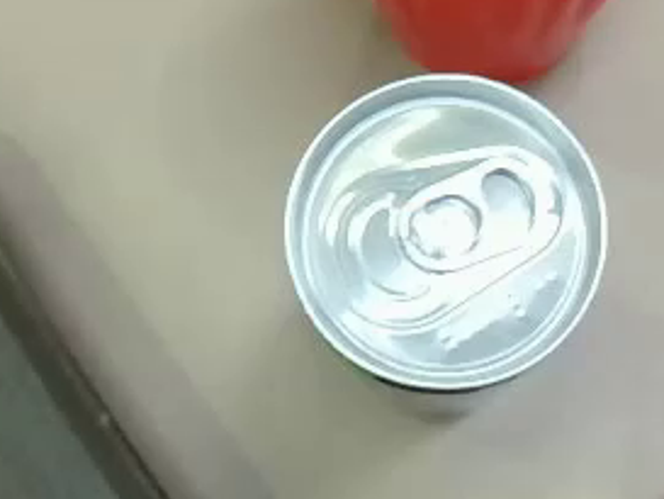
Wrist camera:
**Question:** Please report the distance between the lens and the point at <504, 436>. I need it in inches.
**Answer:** approx. 9.3 inches

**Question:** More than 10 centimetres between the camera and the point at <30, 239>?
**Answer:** yes

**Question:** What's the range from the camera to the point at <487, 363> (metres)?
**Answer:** approx. 0.132 metres

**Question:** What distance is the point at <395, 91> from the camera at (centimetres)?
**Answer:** approx. 13.9 centimetres

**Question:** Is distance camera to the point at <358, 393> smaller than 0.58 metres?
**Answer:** yes

